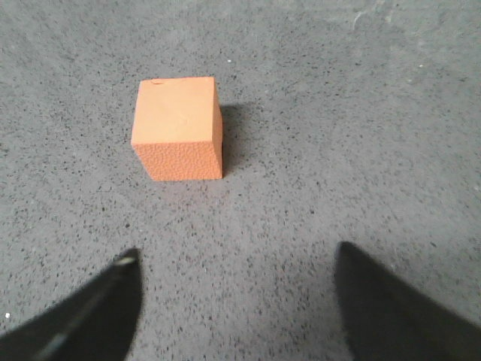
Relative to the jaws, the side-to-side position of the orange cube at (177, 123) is 4.9 centimetres to the left.
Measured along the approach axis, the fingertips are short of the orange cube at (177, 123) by 17.1 centimetres.
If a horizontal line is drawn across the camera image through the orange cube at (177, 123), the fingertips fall below it.
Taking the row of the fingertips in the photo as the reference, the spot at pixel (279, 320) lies below it.
